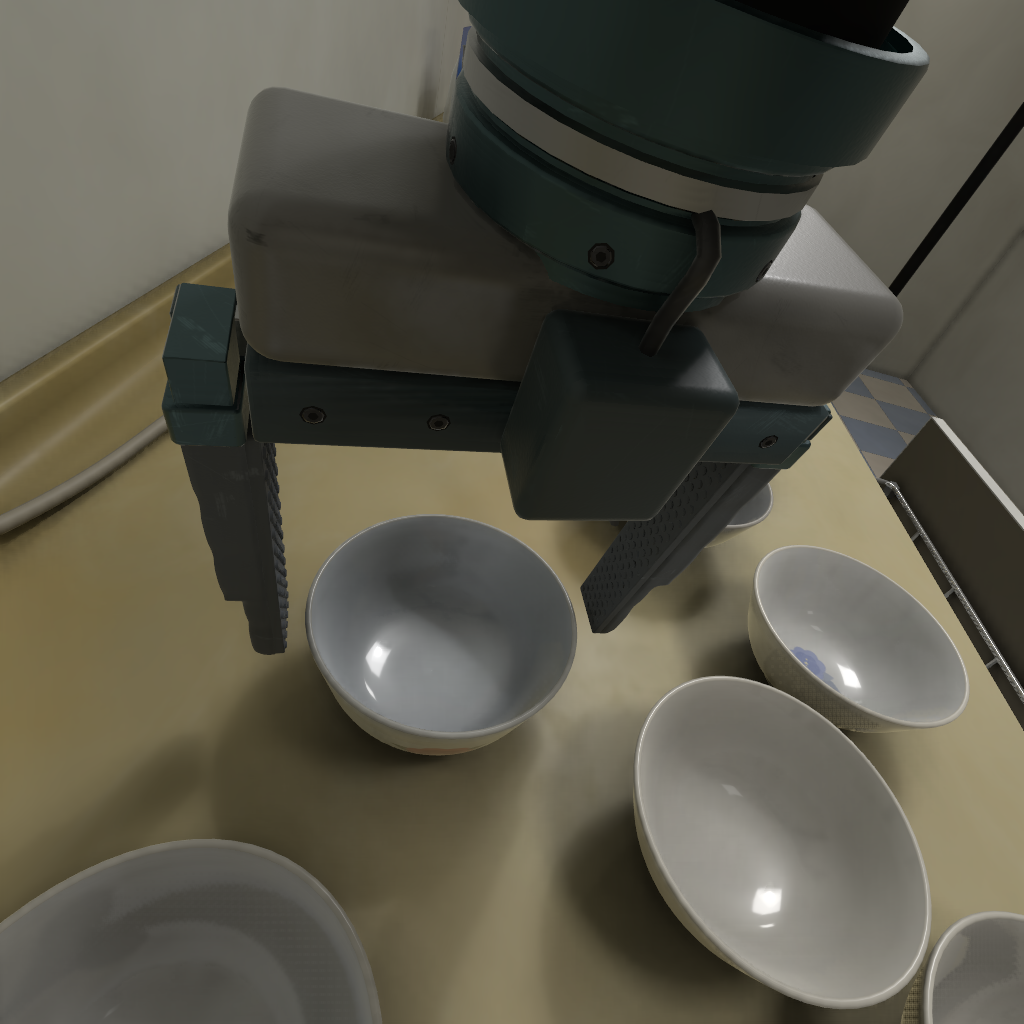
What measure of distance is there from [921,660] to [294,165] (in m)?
0.363

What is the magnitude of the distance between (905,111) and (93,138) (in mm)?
3360

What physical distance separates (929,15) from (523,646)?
133.47 inches

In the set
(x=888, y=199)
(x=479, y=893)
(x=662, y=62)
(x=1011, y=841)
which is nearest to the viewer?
(x=662, y=62)

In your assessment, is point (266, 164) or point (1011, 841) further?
point (1011, 841)

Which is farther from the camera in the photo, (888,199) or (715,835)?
(888,199)

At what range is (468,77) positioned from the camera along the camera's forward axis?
87 millimetres

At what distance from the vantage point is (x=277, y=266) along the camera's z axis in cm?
8.3

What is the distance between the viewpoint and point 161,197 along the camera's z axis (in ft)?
1.319

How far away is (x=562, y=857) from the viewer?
235 mm

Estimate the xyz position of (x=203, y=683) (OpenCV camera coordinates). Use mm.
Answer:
(-137, 76, 254)

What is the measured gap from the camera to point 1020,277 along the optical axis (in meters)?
2.728

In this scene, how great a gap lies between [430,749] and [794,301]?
18.6 cm

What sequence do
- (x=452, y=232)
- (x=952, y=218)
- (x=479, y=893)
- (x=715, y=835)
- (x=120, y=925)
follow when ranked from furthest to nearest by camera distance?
(x=952, y=218)
(x=715, y=835)
(x=479, y=893)
(x=120, y=925)
(x=452, y=232)

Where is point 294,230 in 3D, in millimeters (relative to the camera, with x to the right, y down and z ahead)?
(-31, -40, 81)

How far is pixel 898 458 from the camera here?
85.8 cm

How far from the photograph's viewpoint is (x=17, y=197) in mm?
295

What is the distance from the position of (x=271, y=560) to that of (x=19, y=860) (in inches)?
5.82

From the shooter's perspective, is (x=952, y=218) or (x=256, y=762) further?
(x=952, y=218)

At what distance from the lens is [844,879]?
0.741 feet

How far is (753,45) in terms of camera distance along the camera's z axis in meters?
0.062

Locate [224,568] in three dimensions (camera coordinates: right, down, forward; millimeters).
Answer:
(-82, 16, 164)
